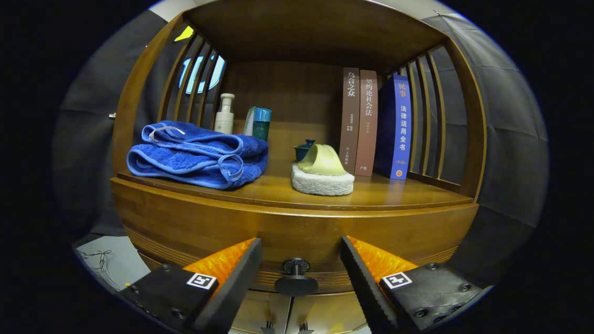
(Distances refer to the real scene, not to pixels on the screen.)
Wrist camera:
The Euclidean distance from point [267, 255] to point [359, 180] measures 20.9cm.
The Euclidean distance from point [269, 135] to point [381, 234] measures 41.8cm.
The Euclidean distance from point [299, 290] to point [385, 179] measures 28.0cm.
Comparing point [269, 135] with point [381, 234], the object at greater depth is point [269, 135].
